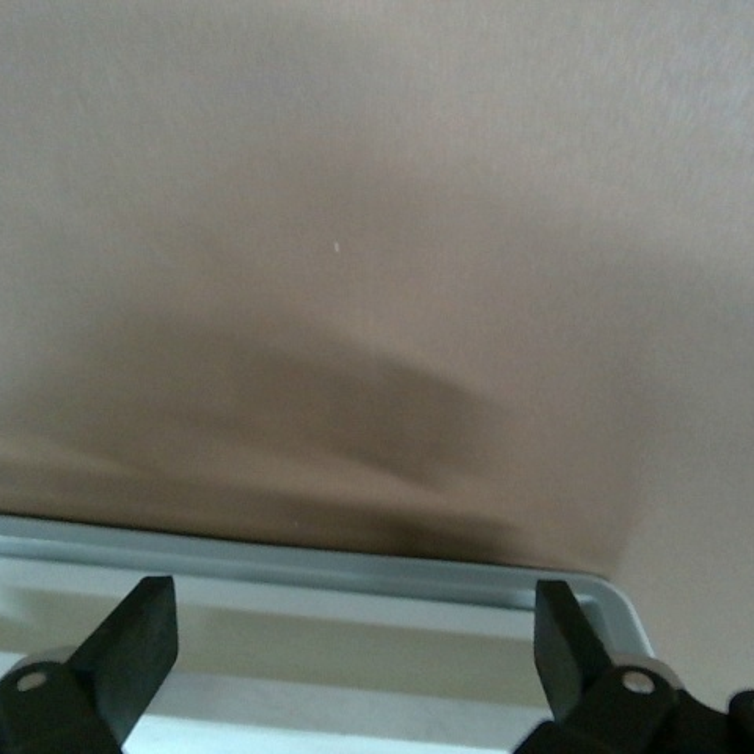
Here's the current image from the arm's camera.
Measured from the fingertips, the drawer at [358, 603] is 5.5 cm away.
